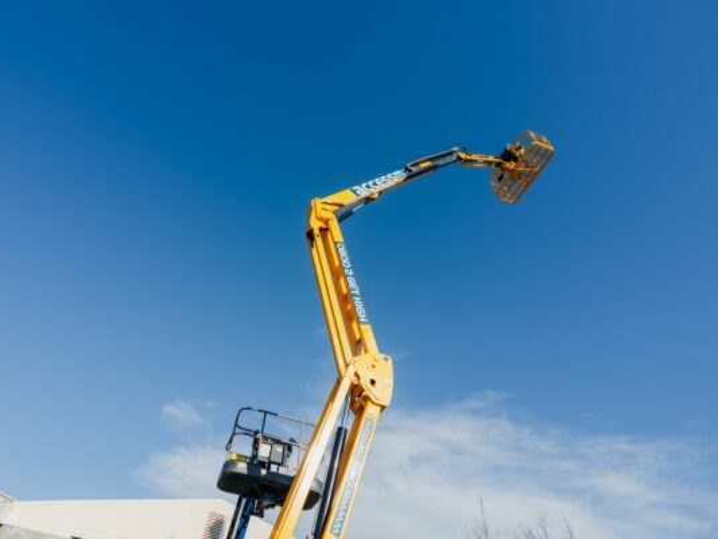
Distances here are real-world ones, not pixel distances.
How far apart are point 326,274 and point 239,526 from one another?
15.2 feet

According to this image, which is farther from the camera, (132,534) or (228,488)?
(132,534)

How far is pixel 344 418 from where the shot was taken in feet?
20.1

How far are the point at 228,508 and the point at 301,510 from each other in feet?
63.2

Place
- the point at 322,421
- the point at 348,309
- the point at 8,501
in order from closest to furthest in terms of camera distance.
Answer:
the point at 322,421, the point at 348,309, the point at 8,501

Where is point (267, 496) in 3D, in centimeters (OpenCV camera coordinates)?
(-163, 406, 833)

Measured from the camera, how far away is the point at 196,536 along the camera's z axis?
1996cm

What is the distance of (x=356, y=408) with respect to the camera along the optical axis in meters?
6.36

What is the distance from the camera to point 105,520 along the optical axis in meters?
18.6

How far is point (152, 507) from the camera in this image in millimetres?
19577

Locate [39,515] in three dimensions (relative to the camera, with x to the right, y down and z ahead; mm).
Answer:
(-12022, 9270, 17775)

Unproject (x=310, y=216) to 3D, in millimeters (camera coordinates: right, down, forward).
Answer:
(-868, -968, 8408)

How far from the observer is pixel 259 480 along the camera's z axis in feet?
26.0

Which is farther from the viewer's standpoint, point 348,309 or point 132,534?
point 132,534

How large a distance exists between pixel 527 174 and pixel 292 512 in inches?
373

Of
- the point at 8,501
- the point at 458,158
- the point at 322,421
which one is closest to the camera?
the point at 322,421

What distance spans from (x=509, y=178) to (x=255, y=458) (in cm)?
879

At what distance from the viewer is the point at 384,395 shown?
6.35 metres

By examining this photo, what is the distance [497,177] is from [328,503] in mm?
9151

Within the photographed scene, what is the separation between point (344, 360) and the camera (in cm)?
684

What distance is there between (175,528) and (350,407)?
17.5 meters

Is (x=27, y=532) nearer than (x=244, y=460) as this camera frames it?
No

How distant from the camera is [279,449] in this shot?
329 inches
